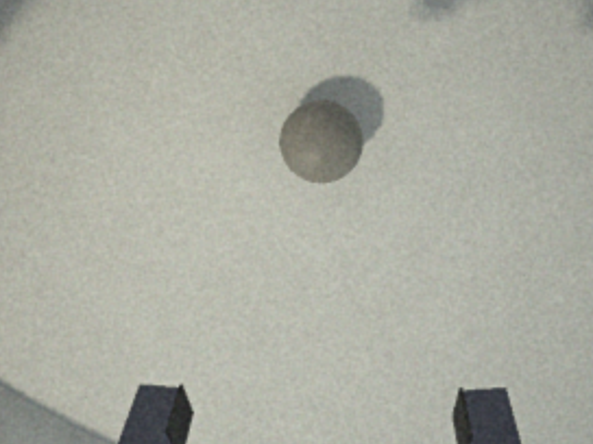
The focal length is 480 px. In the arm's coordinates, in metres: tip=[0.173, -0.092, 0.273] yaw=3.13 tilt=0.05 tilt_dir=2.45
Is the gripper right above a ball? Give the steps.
Ball: pixel (321, 142)
Going straight down, the gripper lands at: (322, 146)
Error right in the image ≈ -0.001 m
Error up in the image ≈ 0.002 m
Image right, in the arm's axes = (cos(yaw), sin(yaw)) = (cos(3.13), sin(3.13)) = (-1.000, 0.012)
Image up, in the arm's axes = (-sin(yaw), cos(yaw)) = (-0.012, -1.000)
Move = error right × image right + error up × image up = -0.001 × (-1.000, 0.012) + 0.002 × (-0.012, -1.000) = (0.001, -0.002) m
Goal = tip + move = (0.173, -0.092) + (0.001, -0.002) = (0.174, -0.094) m
Length of the move = √(0.001² + (-0.002)²) = 0.002 m
Lined up (within 0.02 m)? 0.002 < 0.02, so yes
